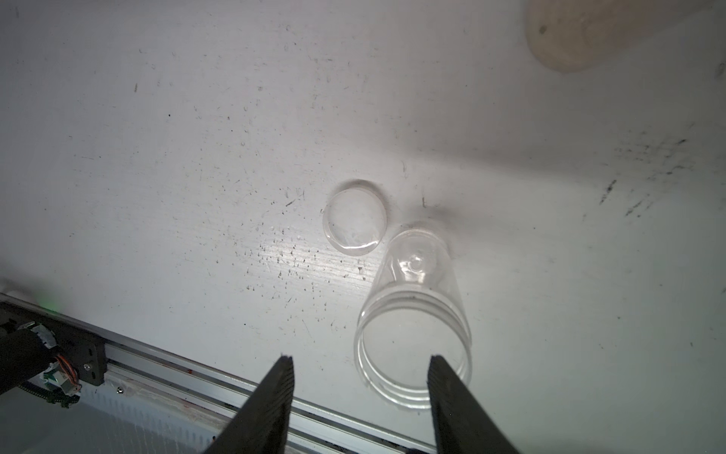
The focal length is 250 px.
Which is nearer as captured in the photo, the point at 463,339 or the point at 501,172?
the point at 463,339

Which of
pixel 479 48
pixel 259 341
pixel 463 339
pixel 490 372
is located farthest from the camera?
pixel 259 341

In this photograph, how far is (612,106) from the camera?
6.67 inches

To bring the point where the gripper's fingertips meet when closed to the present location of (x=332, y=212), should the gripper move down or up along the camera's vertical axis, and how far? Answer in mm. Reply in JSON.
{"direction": "up", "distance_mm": 60}

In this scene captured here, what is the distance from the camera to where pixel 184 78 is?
0.237m

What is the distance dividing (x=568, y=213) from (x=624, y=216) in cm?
3.5

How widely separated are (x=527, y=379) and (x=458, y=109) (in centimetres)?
22.1

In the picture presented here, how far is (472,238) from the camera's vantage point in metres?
0.209

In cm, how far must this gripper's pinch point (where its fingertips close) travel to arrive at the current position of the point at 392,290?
3.6

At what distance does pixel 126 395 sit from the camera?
35.4 centimetres

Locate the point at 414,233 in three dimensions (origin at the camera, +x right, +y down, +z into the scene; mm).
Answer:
(45, 8, 217)

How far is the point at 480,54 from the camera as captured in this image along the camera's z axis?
0.592ft

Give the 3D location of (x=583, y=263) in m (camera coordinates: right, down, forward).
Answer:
(0.170, 0.028, 0.193)

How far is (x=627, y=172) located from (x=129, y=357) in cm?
55.9

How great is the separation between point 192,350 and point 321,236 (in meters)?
0.227

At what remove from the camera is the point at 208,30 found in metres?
0.222

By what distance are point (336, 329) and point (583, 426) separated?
0.755ft

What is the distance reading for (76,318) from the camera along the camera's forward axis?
35.1 cm

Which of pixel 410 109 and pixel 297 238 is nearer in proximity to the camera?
pixel 410 109

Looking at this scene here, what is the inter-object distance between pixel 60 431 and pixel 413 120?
694 mm

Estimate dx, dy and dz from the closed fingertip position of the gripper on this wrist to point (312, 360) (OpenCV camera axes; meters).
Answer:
(-0.052, 0.086, 0.177)

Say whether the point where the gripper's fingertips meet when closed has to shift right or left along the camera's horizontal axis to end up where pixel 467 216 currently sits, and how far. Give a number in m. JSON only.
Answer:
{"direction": "right", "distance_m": 0.086}

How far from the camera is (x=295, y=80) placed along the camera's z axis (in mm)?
214

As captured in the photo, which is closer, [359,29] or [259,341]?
[359,29]

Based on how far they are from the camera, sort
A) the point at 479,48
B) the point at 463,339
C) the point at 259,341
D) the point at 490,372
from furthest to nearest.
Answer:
the point at 259,341 > the point at 490,372 > the point at 479,48 > the point at 463,339

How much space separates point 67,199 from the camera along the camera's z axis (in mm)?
306

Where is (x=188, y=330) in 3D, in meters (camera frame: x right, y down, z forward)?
(-0.208, 0.119, 0.306)
